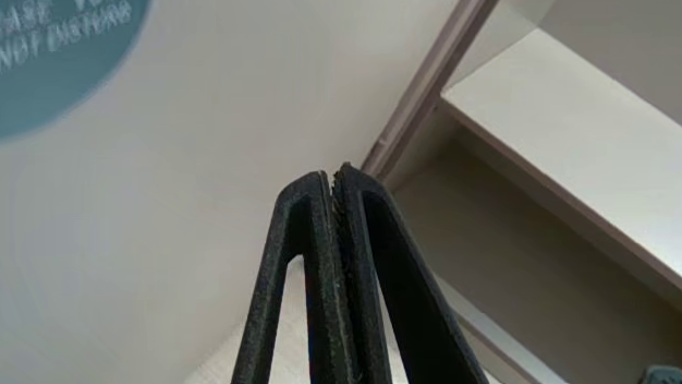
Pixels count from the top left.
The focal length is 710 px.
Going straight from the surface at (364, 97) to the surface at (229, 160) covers 33 cm.
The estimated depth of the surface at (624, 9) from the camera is 134 cm.
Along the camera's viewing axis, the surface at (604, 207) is 114 cm out.
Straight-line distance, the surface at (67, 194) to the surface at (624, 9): 119 cm.
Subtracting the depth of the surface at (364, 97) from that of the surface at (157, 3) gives -54 cm.
